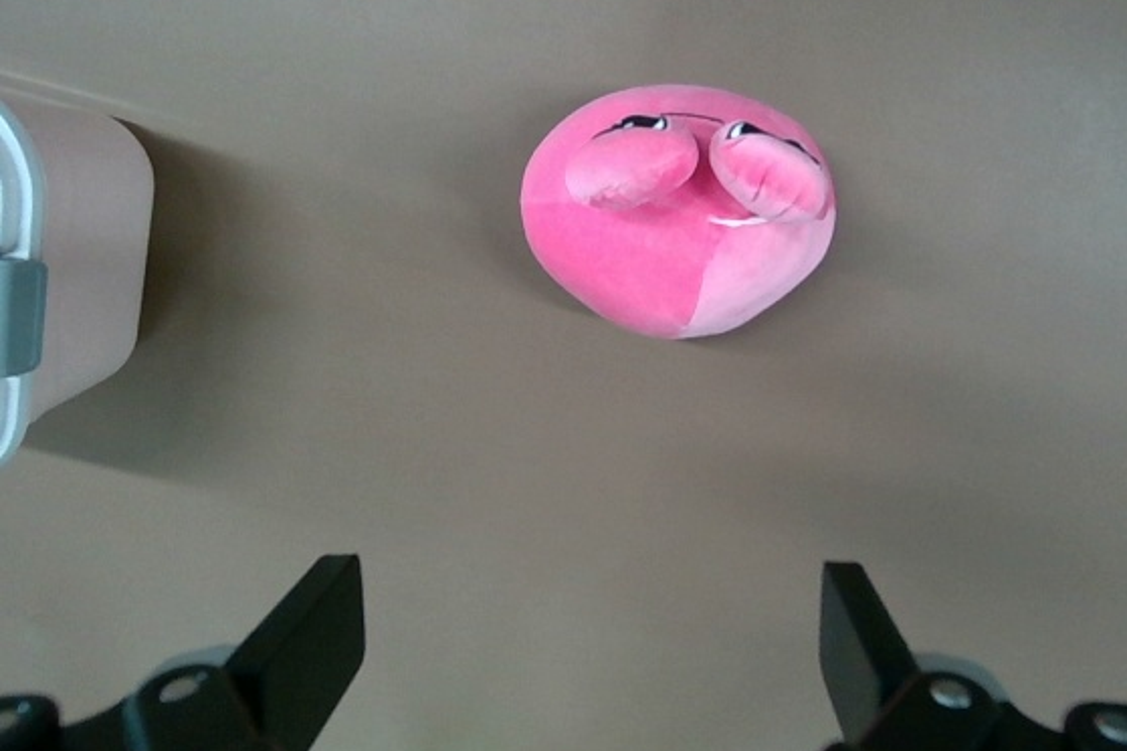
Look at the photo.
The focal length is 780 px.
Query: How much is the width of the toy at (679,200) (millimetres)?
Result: Around 158 mm across.
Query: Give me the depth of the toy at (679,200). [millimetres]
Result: I'd say 385 mm.
